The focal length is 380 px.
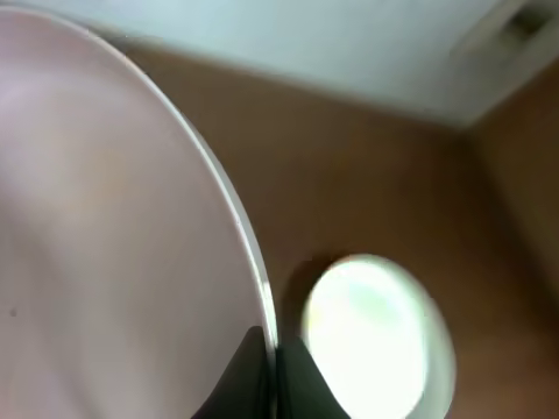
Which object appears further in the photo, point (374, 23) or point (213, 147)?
point (374, 23)

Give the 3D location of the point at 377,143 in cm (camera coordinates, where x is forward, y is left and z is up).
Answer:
(64.9, -16.8, 11.3)

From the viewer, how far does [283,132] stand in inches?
21.33

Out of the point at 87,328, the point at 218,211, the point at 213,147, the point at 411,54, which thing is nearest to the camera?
the point at 218,211

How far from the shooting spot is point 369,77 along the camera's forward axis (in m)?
0.64

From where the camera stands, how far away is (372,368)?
40.6 cm

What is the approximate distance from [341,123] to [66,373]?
0.56m

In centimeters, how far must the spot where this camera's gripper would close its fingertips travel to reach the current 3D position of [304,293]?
32.9

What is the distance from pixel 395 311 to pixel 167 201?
412mm

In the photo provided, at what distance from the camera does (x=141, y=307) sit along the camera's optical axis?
0.406 ft

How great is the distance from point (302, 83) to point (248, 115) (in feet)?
0.47

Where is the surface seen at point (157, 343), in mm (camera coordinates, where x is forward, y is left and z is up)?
(122, 40, -44)

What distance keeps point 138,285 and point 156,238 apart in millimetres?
19

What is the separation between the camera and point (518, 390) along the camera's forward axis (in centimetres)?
50.9

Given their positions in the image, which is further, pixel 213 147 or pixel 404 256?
pixel 404 256

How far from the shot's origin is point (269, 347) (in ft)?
0.27

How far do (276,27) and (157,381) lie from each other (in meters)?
0.50

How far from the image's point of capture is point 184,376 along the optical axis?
117 mm

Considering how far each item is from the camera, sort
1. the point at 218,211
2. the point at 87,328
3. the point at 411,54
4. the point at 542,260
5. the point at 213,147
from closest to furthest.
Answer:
the point at 218,211 → the point at 87,328 → the point at 213,147 → the point at 411,54 → the point at 542,260

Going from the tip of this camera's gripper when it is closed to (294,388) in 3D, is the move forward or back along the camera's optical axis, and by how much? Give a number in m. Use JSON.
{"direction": "back", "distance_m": 0.031}

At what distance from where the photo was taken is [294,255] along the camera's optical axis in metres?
0.44

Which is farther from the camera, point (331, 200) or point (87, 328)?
point (331, 200)

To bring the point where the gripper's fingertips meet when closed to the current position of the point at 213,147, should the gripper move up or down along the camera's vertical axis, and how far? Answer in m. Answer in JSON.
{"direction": "up", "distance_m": 0.111}

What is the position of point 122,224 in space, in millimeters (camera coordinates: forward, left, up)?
(123, 52, -5)

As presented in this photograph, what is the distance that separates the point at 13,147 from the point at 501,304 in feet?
2.16

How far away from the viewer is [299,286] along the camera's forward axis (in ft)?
1.37

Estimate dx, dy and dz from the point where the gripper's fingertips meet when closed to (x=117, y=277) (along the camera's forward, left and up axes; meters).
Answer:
(0.032, 0.053, 0.011)
